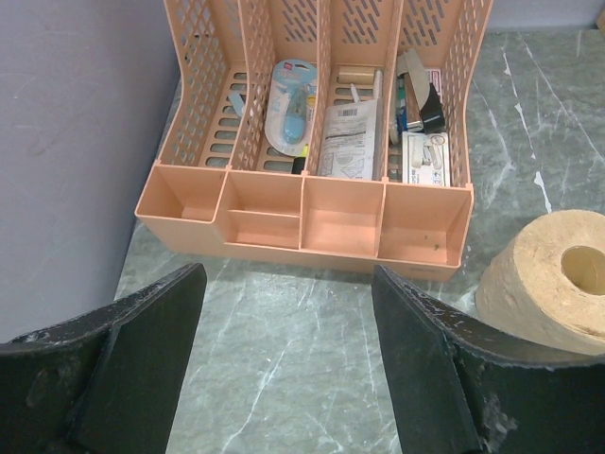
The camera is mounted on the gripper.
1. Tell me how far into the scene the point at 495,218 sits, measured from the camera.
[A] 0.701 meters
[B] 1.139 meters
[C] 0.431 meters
C
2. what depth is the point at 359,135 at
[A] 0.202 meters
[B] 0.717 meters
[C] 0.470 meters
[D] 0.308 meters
C
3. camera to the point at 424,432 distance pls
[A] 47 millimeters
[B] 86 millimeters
B
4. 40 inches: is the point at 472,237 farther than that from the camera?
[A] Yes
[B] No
B
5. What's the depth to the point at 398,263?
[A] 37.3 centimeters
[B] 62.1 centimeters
A
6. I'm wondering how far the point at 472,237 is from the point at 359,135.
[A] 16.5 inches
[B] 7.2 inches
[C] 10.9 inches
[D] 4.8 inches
B
